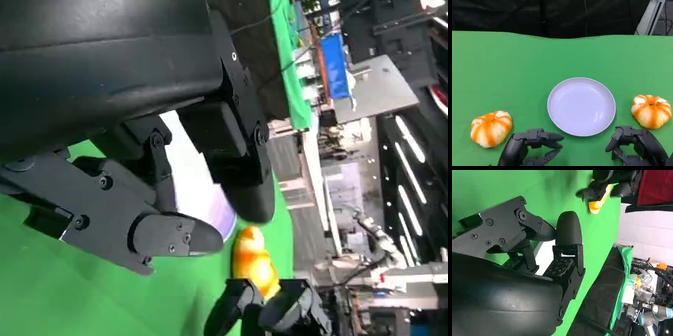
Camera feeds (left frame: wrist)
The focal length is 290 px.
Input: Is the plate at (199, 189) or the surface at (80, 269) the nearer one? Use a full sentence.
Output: In this photo, of the plate at (199, 189) and the surface at (80, 269), the one closer to the camera is the surface at (80, 269).
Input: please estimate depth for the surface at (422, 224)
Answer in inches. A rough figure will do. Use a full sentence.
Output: The surface at (422, 224) lies at roughly 193 in from the camera.
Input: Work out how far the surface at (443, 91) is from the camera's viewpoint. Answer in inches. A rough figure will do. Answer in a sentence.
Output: The distance from the camera to the surface at (443, 91) comes out to 179 in.
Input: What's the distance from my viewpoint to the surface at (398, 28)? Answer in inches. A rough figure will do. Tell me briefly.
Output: The surface at (398, 28) is at a depth of 79 in.
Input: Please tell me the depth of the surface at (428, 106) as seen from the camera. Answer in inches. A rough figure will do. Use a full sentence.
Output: The distance from the camera to the surface at (428, 106) is 181 in.
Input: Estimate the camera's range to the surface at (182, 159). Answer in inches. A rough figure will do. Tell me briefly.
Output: The depth of the surface at (182, 159) is 12 in.
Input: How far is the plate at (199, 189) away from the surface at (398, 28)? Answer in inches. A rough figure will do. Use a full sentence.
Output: The plate at (199, 189) and the surface at (398, 28) sit about 91 in from each other.
